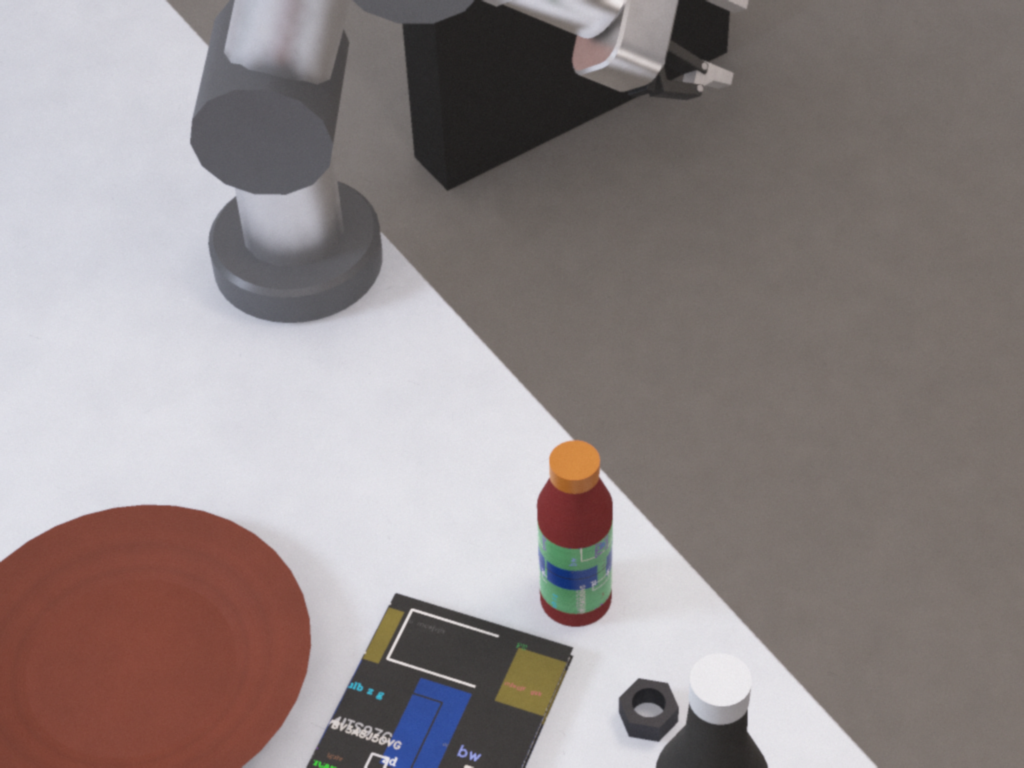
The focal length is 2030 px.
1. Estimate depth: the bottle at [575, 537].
About 121 centimeters
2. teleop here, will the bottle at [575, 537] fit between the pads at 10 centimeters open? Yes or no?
Yes
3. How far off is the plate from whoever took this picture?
About 128 centimeters
